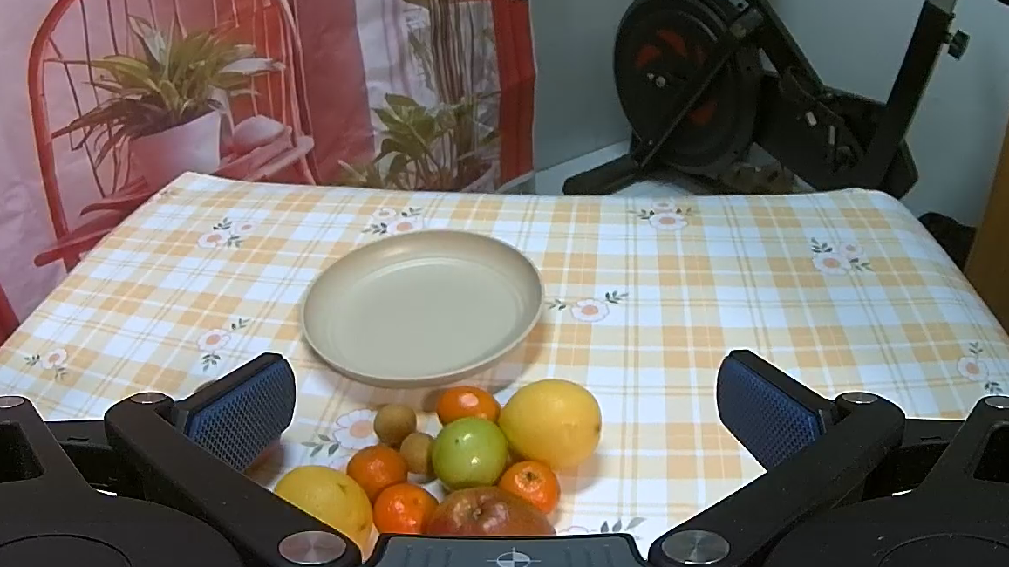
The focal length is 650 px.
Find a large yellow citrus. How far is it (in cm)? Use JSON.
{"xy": [551, 424], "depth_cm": 36.9}
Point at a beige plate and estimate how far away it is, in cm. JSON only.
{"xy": [423, 306], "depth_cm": 54.3}
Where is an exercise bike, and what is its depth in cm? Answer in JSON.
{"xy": [780, 49], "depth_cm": 128.7}
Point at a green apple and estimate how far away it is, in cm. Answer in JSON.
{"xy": [471, 454], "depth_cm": 36.4}
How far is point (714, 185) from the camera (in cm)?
165.7
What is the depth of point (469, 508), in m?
0.310
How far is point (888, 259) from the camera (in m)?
0.558
